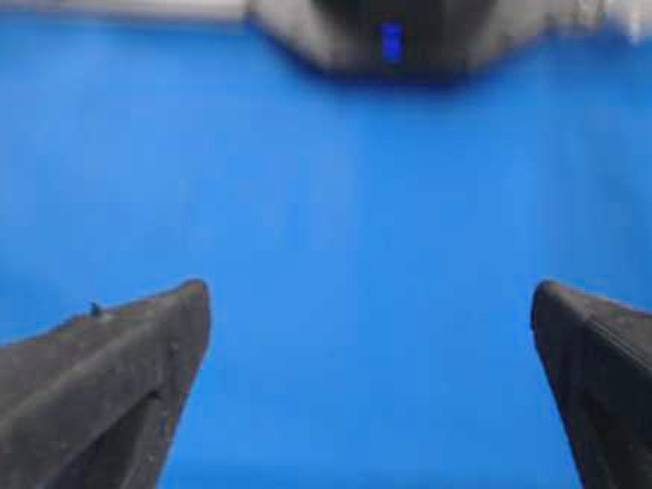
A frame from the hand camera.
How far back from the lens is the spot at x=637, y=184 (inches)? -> The spot at x=637, y=184 sits about 20.5 inches away.
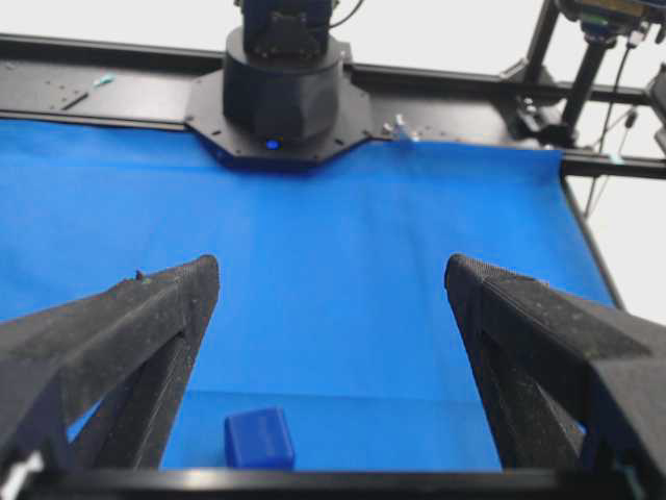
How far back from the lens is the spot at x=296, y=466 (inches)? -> The spot at x=296, y=466 sits about 17.3 inches away.
